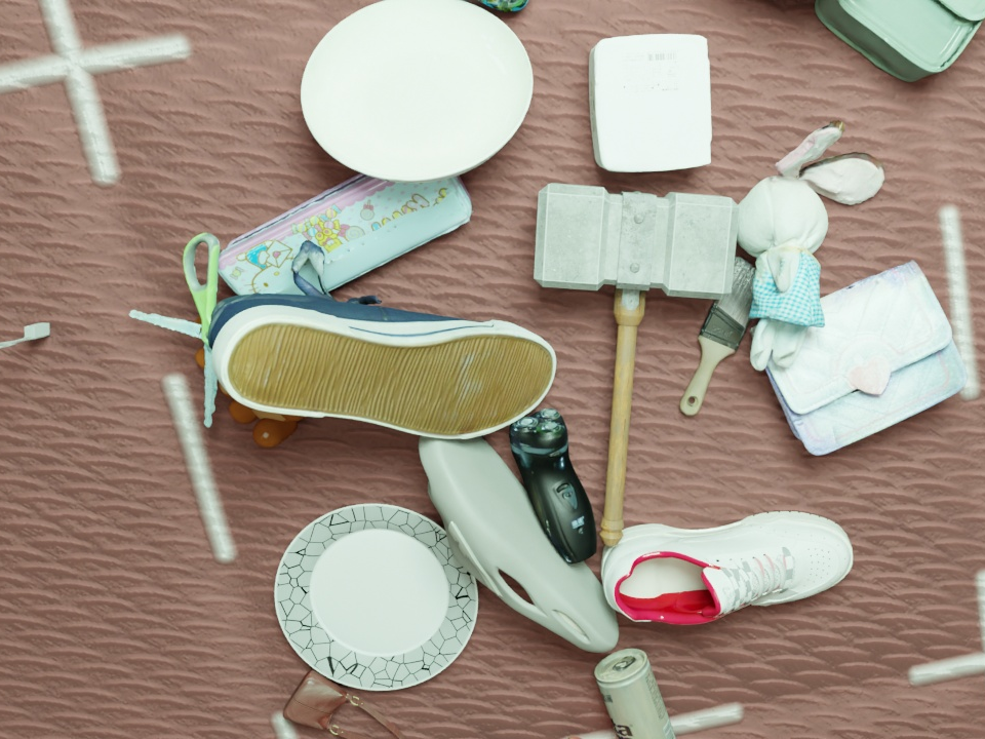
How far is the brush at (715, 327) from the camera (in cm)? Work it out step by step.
Opposite edges: (752, 264), (686, 415)
Physical size across the view ≈ 14.9 cm
Size in pixels = √((752 − 686)² + (415 − 264)²) = 165 px
Focal length ≈ 940 px
Depth = focal length × physical size / size in pixels = 940 × 14.9 / 165 = 84.9 cm
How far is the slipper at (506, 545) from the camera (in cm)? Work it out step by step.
Opposite edges: (424, 437), (596, 652)
Physical size across the view ≈ 24.9 cm
Size in pixels = √((596 − 424)² + (652 − 437)²) = 275 px
Depth = focal length × physical size / size in pixels = 940 × 24.9 / 275 = 85.1 cm
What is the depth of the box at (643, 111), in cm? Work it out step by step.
Opposite edges: (650, 34), (650, 172)
Physical size across the view ≈ 11.7 cm
Size in pixels = 172 − 34 = 138 px
Depth = focal length × physical size / size in pixels = 940 × 11.7 / 138 = 79.7 cm
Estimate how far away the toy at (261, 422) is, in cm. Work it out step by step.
Opposite edges: (194, 356), (295, 431)
Physical size across the view ≈ 11.0 cm
Size in pixels = √((295 − 194)² + (431 − 356)²) = 126 px
Depth = focal length × physical size / size in pixels = 940 × 11.0 / 126 = 82.1 cm
